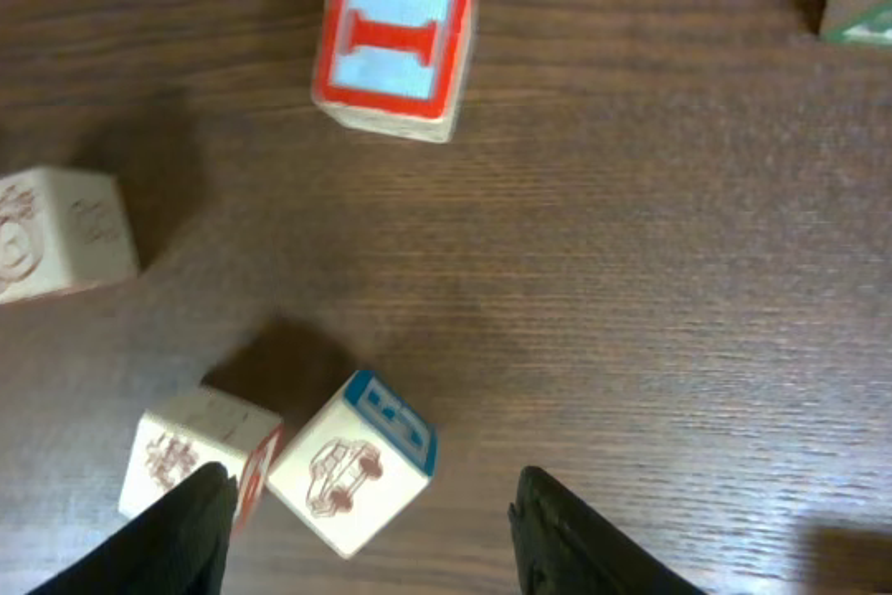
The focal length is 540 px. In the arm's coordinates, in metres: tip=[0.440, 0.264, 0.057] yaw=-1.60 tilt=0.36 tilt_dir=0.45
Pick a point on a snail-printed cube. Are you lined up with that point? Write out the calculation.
Snail-printed cube: pixel (38, 220)
Spot straight below the gripper: (396, 423)
Gap right in the picture ≈ -0.090 m
Gap up in the picture ≈ 0.049 m
Picture right, in the arm's axes = (cos(yaw), sin(yaw)) = (cos(-1.60), sin(-1.60)) = (-0.029, -1.000)
Picture up, in the arm's axes = (-sin(yaw), cos(yaw)) = (1.000, -0.029)
Move = gap right · picture right + gap up · picture up = -0.090 · (-0.029, -1.000) + 0.049 · (1.000, -0.029) = (0.052, 0.089) m
New position = tip + move = (0.440, 0.264) + (0.052, 0.089) = (0.492, 0.353) m
Length of the move = √(0.052² + 0.089²) = 0.103 m
Lined up (within 0.02 m)? 0.103 ≥ 0.02, so no
